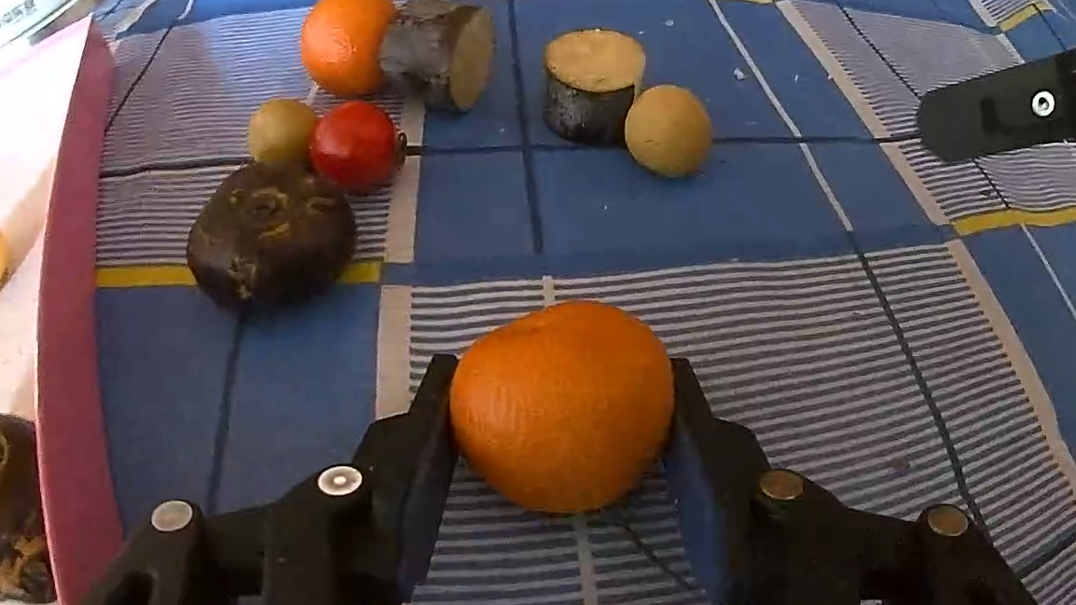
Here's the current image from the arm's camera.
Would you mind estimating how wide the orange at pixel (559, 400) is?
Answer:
Approx. 3.9 cm
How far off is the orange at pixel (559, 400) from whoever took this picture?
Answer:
Approx. 8.9 cm
